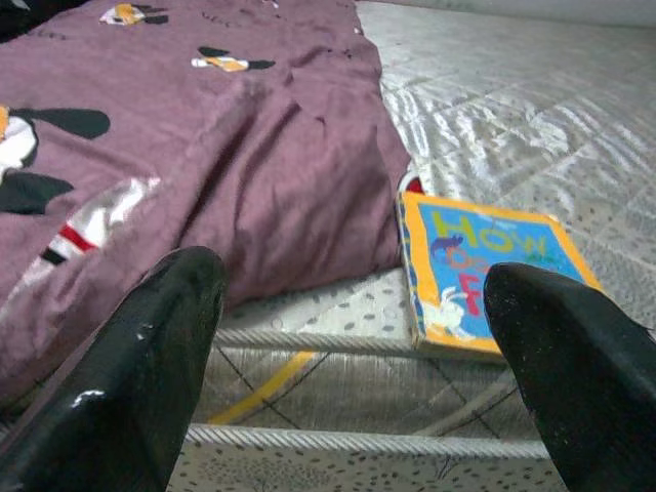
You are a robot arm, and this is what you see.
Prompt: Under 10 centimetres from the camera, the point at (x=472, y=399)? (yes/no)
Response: No

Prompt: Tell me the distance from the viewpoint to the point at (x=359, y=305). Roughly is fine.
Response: 0.31 metres

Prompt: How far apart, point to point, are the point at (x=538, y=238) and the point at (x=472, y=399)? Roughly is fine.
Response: 0.18 metres

